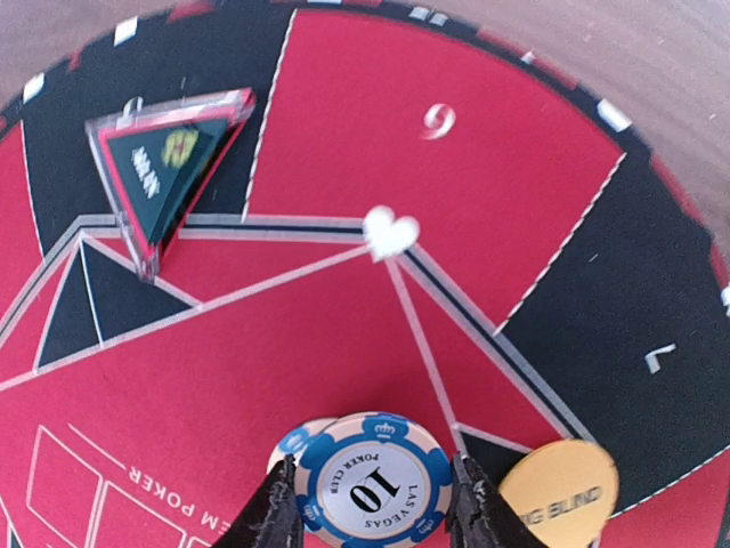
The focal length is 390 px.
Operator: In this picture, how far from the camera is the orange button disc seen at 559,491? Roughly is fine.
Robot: 10 centimeters
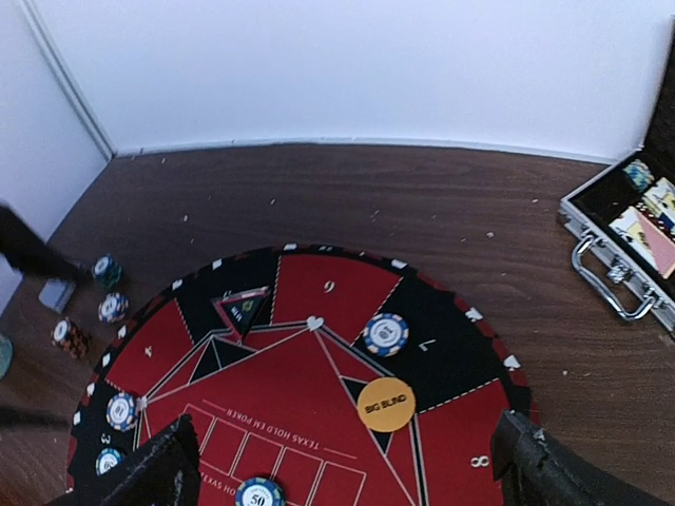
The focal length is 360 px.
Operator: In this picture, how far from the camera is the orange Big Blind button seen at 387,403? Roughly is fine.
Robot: 28 centimeters
